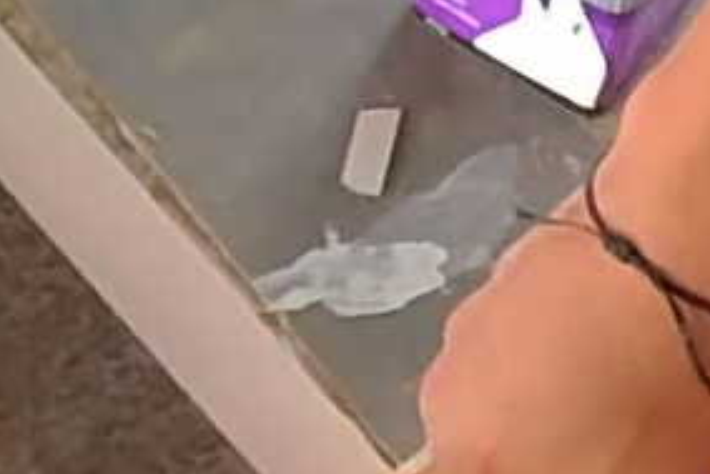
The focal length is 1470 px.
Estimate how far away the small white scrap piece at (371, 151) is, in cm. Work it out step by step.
Endpoints: (384, 105), (361, 197)
Actual span ~ 9.4 cm
Apparent span = sqrt((384 - 361)**2 + (197 - 105)**2) = 95 px
Distance = focal length * actual span / apparent span = 1470 * 9.4 / 95 = 145.5 cm
